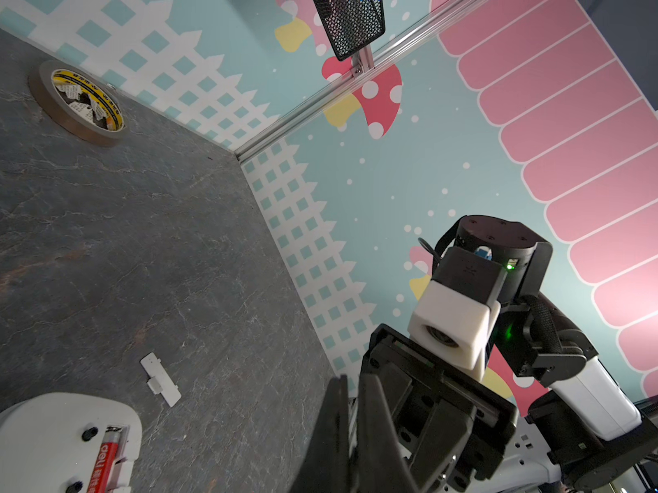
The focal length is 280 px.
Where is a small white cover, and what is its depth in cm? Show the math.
Position in the image: (160, 378)
Opposite edges: (144, 357), (174, 404)
Apparent span = √((174 − 144)² + (404 − 357)²) = 56 px
Real span ≈ 5.8 cm
Distance from the camera = focal length × real span / apparent span = 280 × 5.8 / 56 = 29.0 cm
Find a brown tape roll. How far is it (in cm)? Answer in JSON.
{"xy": [77, 104], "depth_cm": 34.2}
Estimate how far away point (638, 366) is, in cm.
64.3
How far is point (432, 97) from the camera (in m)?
0.747
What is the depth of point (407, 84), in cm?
76.2
